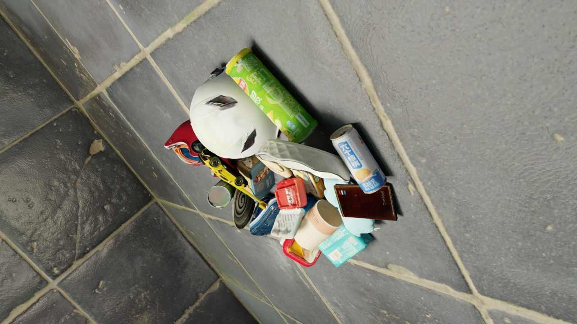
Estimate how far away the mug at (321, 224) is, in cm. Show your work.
Opposite edges: (298, 244), (335, 207)
Physical size across the view ≈ 13.1 cm
Size in pixels = √((335 − 298)² + (244 − 207)²) = 52 px
Focal length ≈ 410 px
Distance = focal length × physical size ÷ size in pixels = 410 × 13.1 ÷ 52 = 103.3 cm
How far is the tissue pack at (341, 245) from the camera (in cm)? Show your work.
Opposite edges: (332, 263), (368, 233)
Physical size across the view ≈ 12.1 cm
Size in pixels = √((368 − 332)² + (263 − 233)²) = 47 px
Distance = focal length × physical size ÷ size in pixels = 410 × 12.1 ÷ 47 = 105.6 cm
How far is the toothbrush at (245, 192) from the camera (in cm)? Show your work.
Opposite edges: (223, 180), (263, 208)
Physical size across the view ≈ 13.6 cm
Size in pixels = √((263 − 223)² + (208 − 180)²) = 49 px
Distance = focal length × physical size ÷ size in pixels = 410 × 13.6 ÷ 49 = 113.8 cm
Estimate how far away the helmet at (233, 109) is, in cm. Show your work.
Opposite edges: (196, 89), (256, 153)
Physical size across the view ≈ 21.3 cm
Size in pixels = √((256 − 196)² + (153 − 89)²) = 88 px
Distance = focal length × physical size ÷ size in pixels = 410 × 21.3 ÷ 88 = 99.2 cm
